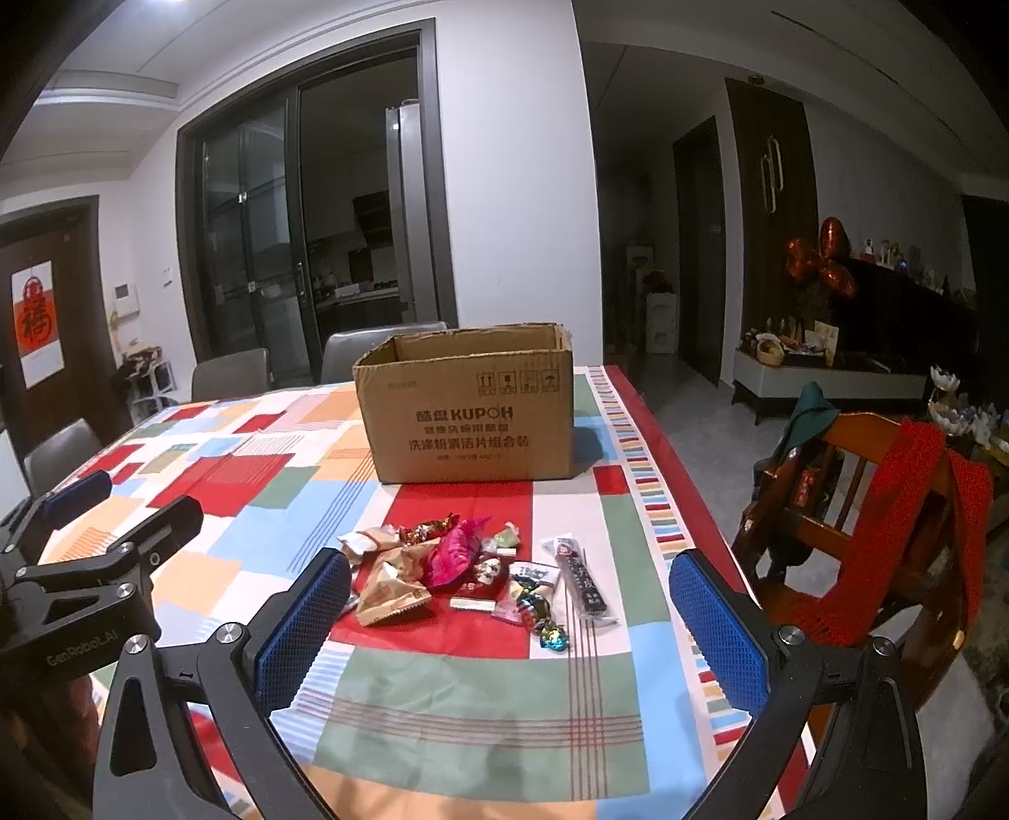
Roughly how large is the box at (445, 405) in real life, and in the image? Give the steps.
True span ≈ 22.9 cm
Opposite edges: (361, 409), (573, 400)
Span in pixels = √((573 - 361)² + (409 - 400)²) = 212 px
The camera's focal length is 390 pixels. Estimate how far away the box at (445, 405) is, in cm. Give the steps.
Distance = focal length × true span / span in pixels = 390 × 22.9 / 212 = 42.1 cm
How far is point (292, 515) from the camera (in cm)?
40.6
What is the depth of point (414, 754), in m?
0.17
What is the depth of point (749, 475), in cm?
162.3
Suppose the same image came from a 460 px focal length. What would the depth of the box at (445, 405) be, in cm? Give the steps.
Distance = focal length × true span / span in pixels = 460 × 22.9 / 212 = 49.7 cm
